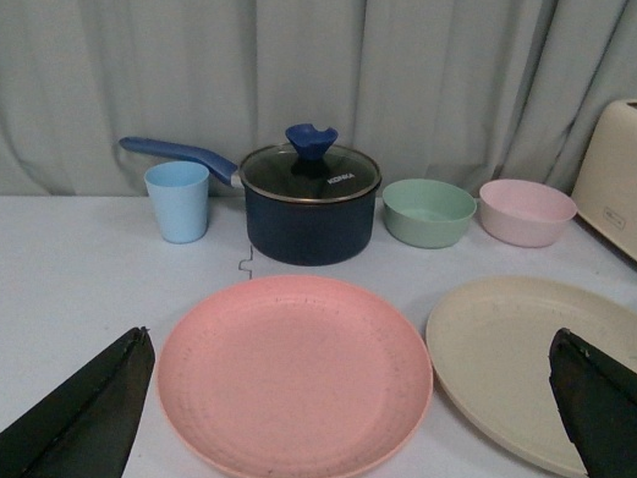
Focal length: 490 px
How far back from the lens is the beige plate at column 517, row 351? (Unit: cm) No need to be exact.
The depth is 46 centimetres.
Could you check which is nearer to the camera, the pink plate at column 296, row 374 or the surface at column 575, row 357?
Going with the surface at column 575, row 357.
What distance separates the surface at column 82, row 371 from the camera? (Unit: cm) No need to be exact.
Around 8 centimetres.
